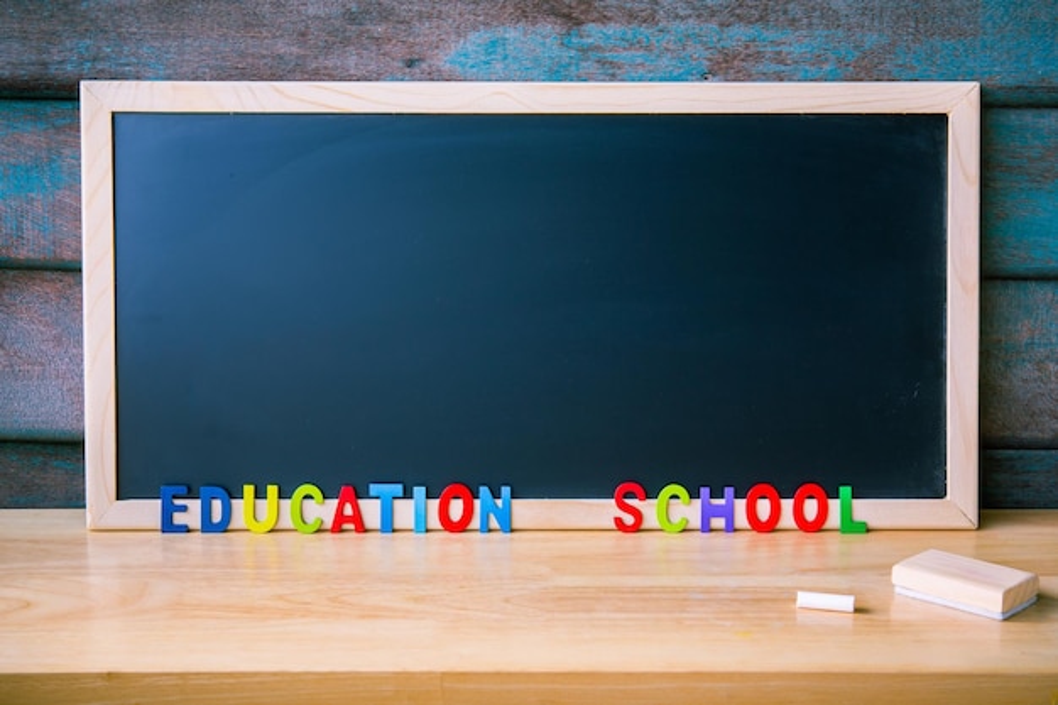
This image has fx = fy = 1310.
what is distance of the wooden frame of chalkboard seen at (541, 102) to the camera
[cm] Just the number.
84.0
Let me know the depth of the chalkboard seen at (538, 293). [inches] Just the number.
33.2
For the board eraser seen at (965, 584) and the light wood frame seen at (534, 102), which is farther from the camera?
light wood frame
